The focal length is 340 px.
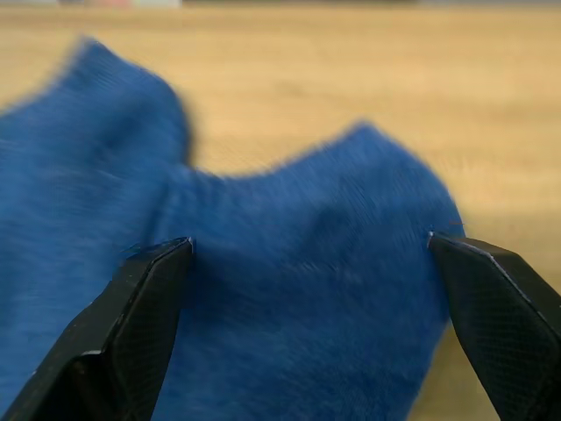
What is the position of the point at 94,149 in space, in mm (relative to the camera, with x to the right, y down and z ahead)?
(-64, -20, 117)

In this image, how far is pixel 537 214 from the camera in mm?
114

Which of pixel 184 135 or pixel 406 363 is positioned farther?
pixel 184 135

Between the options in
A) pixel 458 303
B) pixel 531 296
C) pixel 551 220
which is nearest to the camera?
pixel 531 296

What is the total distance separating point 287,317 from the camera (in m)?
0.10

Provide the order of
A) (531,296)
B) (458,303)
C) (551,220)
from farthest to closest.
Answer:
(551,220) > (458,303) > (531,296)

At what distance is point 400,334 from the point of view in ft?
0.31

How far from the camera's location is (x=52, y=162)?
0.11 metres

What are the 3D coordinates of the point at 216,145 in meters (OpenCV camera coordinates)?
(-0.024, -0.023, 0.128)

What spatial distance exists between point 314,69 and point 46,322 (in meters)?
0.13

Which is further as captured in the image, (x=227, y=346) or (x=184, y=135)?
(x=184, y=135)

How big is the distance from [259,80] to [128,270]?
95 millimetres

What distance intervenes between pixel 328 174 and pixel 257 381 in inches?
2.43

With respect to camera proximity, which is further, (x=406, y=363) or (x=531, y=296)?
(x=406, y=363)

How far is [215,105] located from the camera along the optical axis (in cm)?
13.3

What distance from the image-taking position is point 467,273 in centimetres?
8.2

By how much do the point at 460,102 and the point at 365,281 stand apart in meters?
0.09

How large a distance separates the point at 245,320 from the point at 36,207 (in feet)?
0.24

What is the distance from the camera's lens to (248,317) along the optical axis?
0.310 ft

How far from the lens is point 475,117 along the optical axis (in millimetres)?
128

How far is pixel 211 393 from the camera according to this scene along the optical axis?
3.50 inches

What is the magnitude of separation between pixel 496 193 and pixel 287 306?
0.08 meters

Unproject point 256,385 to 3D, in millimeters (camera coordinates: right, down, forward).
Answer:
(-6, 47, 89)
